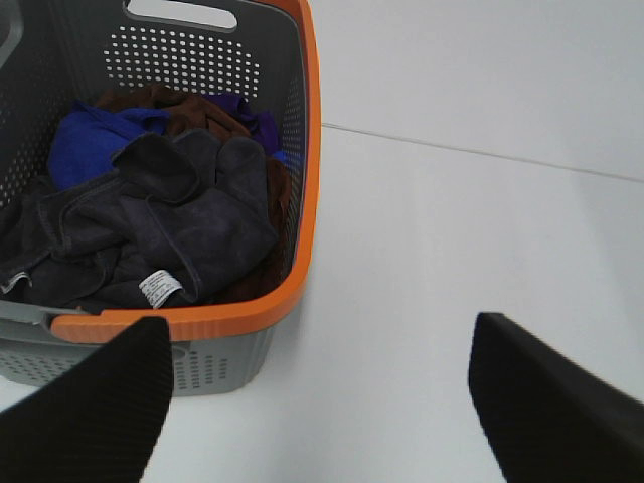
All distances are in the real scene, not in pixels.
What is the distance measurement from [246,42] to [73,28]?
0.572ft

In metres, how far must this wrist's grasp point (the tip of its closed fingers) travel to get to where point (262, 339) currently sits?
0.237

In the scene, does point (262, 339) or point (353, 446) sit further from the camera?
point (353, 446)

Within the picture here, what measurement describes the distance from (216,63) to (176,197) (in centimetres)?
19.8

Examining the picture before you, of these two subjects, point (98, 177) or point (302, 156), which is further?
point (98, 177)

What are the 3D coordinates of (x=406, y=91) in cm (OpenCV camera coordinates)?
(12.9, -19.3, 74.5)

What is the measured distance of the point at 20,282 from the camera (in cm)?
41.5

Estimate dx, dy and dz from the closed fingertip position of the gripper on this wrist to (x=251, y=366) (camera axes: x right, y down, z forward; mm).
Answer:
(-55, 86, 277)

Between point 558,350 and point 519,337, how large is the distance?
19.25 inches

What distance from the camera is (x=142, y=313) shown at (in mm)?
274

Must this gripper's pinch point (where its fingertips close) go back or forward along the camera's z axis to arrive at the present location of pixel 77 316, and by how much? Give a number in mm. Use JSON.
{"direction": "forward", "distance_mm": 147}

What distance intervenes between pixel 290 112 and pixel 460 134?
0.297 m

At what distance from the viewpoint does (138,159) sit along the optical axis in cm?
42.0

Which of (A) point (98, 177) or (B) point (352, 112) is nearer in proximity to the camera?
(A) point (98, 177)

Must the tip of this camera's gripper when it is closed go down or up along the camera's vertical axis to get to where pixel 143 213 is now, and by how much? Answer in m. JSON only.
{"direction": "up", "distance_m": 0.037}

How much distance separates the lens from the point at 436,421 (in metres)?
0.464

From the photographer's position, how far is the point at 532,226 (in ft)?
2.054

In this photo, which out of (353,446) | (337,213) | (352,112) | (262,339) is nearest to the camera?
(262,339)

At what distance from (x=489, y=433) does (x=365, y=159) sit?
21.67 inches

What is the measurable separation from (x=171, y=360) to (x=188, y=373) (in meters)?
0.275

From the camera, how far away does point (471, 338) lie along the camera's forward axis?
0.520 m

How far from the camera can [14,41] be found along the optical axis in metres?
0.438

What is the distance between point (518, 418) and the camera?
0.319ft

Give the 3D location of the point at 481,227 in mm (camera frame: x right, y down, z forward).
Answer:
(198, 10, 611)

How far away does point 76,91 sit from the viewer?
1.827 ft

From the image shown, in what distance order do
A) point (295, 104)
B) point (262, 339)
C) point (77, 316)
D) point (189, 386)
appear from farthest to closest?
1. point (295, 104)
2. point (189, 386)
3. point (262, 339)
4. point (77, 316)

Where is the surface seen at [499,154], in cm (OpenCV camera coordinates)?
(25.0, -9.1, 69.6)
